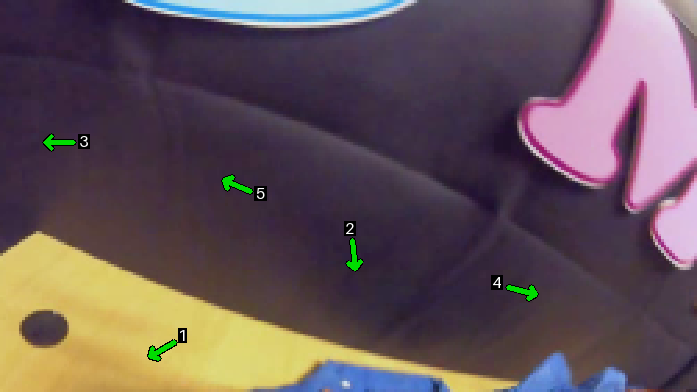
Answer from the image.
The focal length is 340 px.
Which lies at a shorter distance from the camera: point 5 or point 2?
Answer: point 5
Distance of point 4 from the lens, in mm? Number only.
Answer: 349
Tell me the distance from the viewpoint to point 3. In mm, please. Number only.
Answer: 249
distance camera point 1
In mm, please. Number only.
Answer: 260
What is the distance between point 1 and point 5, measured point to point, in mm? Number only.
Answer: 218
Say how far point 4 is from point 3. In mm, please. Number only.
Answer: 594
